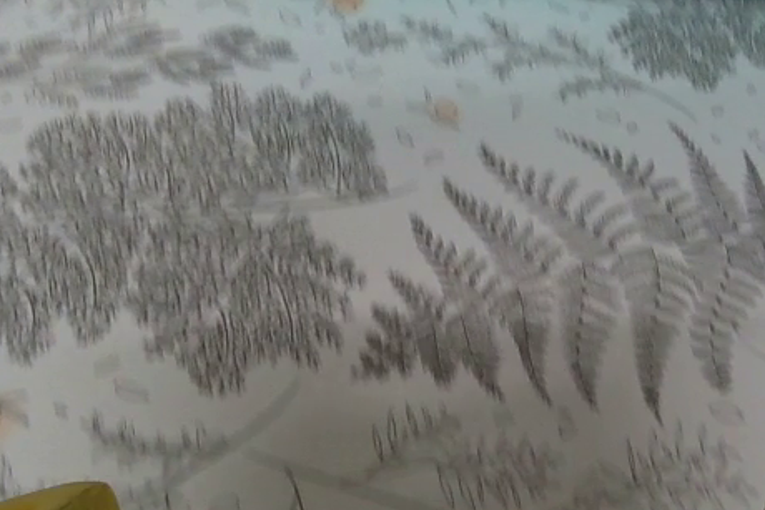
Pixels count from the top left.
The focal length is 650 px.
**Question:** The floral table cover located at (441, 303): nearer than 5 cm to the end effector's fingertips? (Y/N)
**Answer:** N

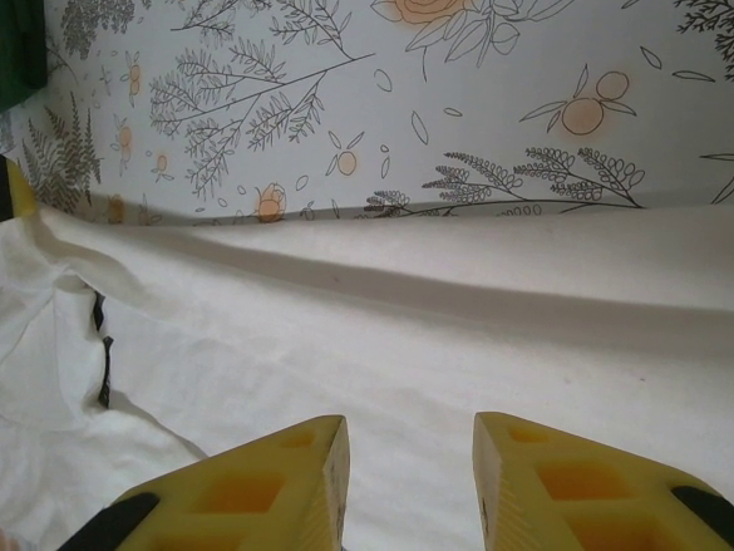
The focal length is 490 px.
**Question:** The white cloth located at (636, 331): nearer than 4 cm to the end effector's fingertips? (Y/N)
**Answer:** N

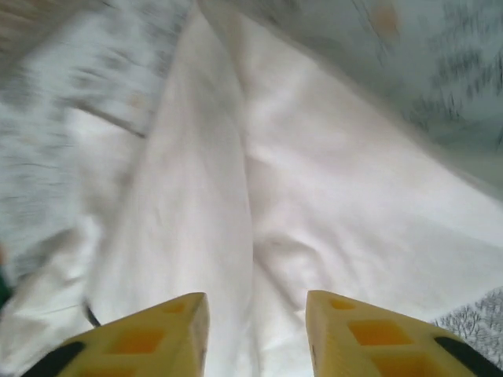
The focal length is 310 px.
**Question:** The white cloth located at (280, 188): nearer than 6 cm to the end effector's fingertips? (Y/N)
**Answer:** N

